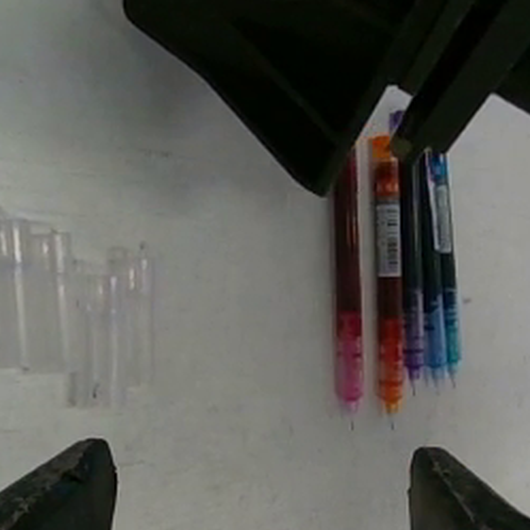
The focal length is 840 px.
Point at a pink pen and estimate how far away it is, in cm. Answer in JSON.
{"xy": [350, 362], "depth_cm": 33.4}
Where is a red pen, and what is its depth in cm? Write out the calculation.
Pixel: (392, 382)
Endpoints: (384, 137), (392, 413)
Apparent size = sqrt((392 - 384)**2 + (413 - 137)**2) = 276 px
Actual size ~ 11.5 cm
Distance = focal length * actual size / apparent size = 840 * 11.5 / 276 = 35.0 cm
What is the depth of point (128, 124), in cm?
25.8
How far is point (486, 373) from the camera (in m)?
0.425
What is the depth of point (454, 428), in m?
0.405
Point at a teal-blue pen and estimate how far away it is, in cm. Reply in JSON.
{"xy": [439, 175], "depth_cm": 37.0}
